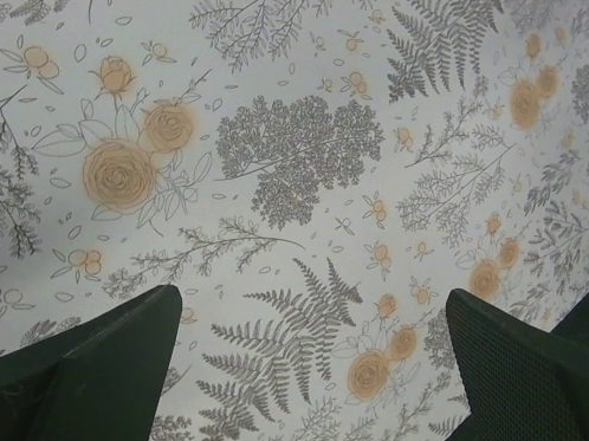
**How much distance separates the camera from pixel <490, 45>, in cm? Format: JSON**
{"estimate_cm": 40.5}

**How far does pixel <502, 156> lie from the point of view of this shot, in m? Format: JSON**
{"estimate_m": 0.422}

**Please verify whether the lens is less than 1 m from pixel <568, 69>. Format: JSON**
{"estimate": true}

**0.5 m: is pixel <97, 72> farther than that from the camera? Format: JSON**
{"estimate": false}

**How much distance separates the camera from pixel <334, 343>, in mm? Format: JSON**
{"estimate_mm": 347}

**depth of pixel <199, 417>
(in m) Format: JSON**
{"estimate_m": 0.301}

